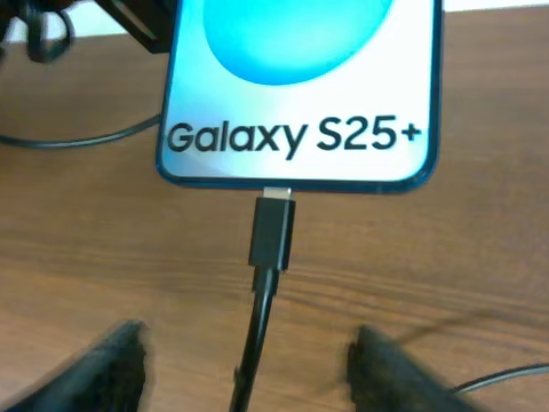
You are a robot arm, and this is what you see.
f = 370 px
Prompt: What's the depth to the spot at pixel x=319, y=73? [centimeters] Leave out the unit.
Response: 9.7

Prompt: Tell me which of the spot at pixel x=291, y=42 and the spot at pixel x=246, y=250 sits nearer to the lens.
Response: spot at pixel x=291, y=42

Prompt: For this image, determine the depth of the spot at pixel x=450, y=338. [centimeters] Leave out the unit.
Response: 28.2

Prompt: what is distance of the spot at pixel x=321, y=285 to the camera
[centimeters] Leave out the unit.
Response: 31.9

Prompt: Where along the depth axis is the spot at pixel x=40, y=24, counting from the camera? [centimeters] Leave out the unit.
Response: 15.7

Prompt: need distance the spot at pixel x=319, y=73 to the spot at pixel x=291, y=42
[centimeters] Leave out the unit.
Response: 1.3

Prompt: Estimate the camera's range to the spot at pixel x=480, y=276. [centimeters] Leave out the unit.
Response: 30.3

